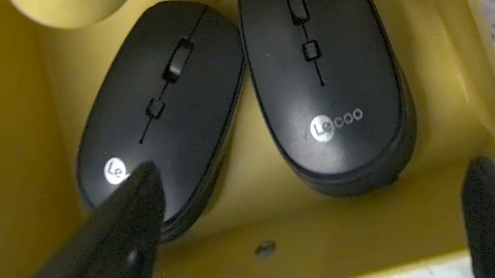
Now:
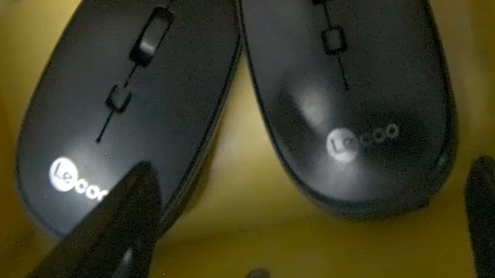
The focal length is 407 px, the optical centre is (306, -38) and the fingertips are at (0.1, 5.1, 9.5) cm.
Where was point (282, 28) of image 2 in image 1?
[274, 45]
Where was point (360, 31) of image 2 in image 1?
[330, 43]
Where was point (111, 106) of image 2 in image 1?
[149, 114]
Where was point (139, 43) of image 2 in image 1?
[169, 66]
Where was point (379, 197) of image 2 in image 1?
[353, 168]
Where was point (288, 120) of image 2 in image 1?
[282, 113]
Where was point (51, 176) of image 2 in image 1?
[105, 173]
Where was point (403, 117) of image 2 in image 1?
[365, 104]
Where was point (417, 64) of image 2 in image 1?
[372, 62]
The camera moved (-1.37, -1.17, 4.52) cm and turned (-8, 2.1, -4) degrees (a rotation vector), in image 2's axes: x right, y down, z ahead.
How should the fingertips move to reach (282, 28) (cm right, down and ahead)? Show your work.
Match in image 1: (274, 45)
Lens distortion: small
Corrected for the turn = (274, 45) rotated by (8, -2.1, 4) degrees = (256, -16)
Parallax in y = -16 - 28 = -44 px
Pixels from centre = -16 - (-38) = 22 px
Depth = (focal length · move down - pixels from centre · move ahead) / parallax = (407 · (-1.17) - 22 · 4.52) / (-44) = (-476.19 - 99.44) / (-44) = -575.63 / (-44) = 13.1 cm
Right of the camera = (x - centre x) · depth / focal length = (282 - 306) · 13.1 / 407 = -0.8 cm
Down from the camera = (y - centre y) · depth / focal length = (28 - (-38)) · 13.1 / 407 = 2.1 cm
From the fingertips = (right, down, depth) - fingertips = (-0.8, 2.1, 13.1) - (0.1, 5.1, 9.5) = (-0.9, -3.0, 3.6) cm
Would the fingertips close on that exact spot? no
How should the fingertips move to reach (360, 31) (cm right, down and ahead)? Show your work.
Match in image 1: (330, 43)
Lens distortion: small
Corrected for the turn = (330, 43) rotated by (8, -2.1, 4) degrees = (311, -14)
Parallax in x = 311 - 360 = -49 px
Pixels from centre = 311 - 306 = 5 px
Depth = (focal length · move right - pixels from centre · move ahead) / parallax = (407 · (-1.37) - 5 · 4.52) / (-49) = (-557.59 - 22.6) / (-49) = -580.19 / (-49) = 11.8 cm
Right of the camera = (x - centre x) · depth / focal length = (360 - 306) · 11.8 / 407 = 1.6 cm
Down from the camera = (y - centre y) · depth / focal length = (31 - (-38)) · 11.8 / 407 = 2.0 cm
From the fingertips = (right, down, depth) - fingertips = (1.6, 2.0, 11.8) - (0.1, 5.1, 9.5) = (1.5, -3.1, 2.3) cm
Would the fingertips close on that exact spot? no
